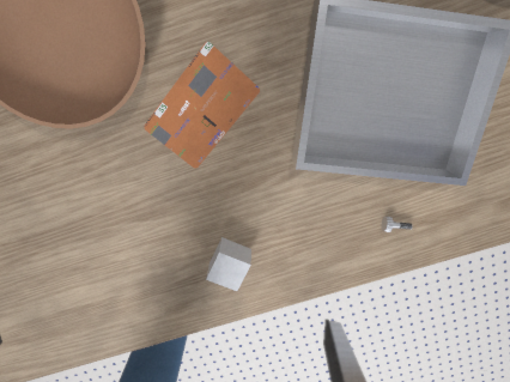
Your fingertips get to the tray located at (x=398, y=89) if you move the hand 13.3 cm right, 4.4 cm up and 23.6 cm forward.
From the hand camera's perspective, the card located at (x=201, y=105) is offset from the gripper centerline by 3.2 cm up.
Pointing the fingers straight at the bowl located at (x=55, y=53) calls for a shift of 12.8 cm left and 7.0 cm up.
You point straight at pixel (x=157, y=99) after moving 5.9 cm left and 3.6 cm up.
